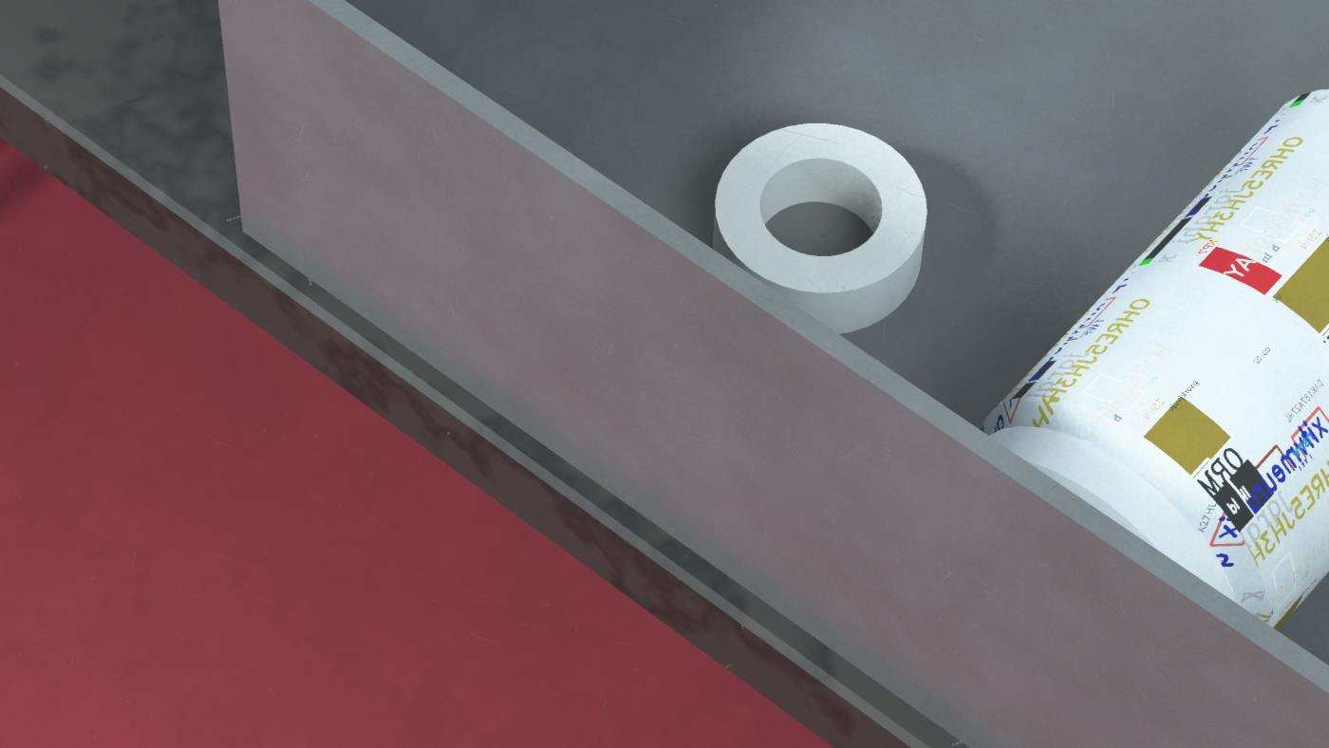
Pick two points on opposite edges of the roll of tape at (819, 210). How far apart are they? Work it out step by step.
Real size: about 5.7 cm
Endpoints: (737, 154), (917, 276)
Apparent size = sqrt((917 - 737)^2 + (276 - 154)^2) = 217 px
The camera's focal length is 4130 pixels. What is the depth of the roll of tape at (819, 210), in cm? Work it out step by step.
Distance = focal length * real size / apparent size = 4130 * 5.7 / 217 = 108.5 cm
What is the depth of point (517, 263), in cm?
100.1
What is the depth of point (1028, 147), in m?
1.111
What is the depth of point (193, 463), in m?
2.055
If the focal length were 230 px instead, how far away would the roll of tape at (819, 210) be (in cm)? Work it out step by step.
Distance = focal length * real size / apparent size = 230 * 5.7 / 217 = 6.0 cm
